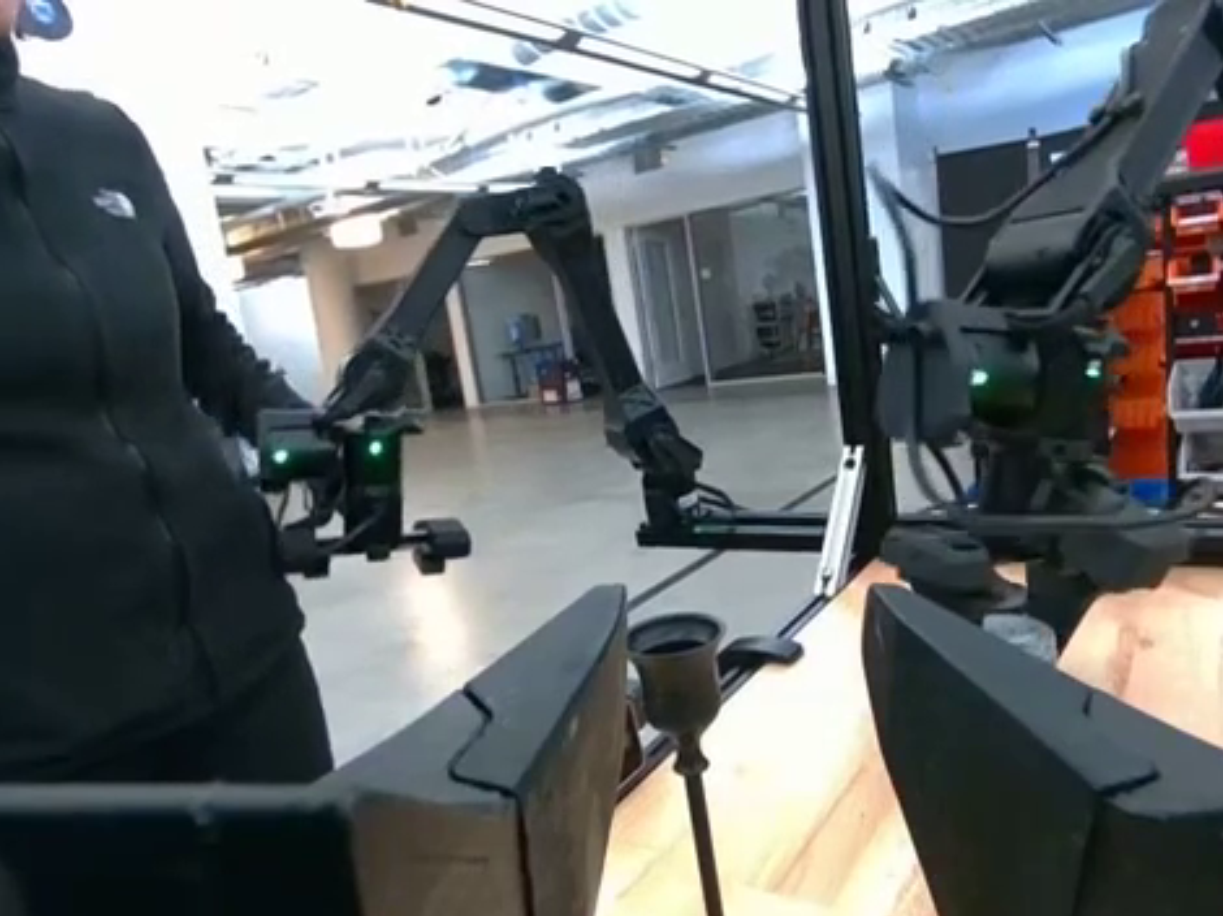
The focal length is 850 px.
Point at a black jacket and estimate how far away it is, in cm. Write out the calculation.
Position in the image: (63, 602)
Opposite edges: (62, 92), (62, 758)
Size in pixels = 758 - 92 = 666 px
Actual size ≈ 38.6 cm
Distance from the camera = focal length · actual size / size in pixels = 850 · 38.6 / 666 = 49.3 cm
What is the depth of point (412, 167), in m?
4.877
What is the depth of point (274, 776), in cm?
57.9
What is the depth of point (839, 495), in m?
0.781
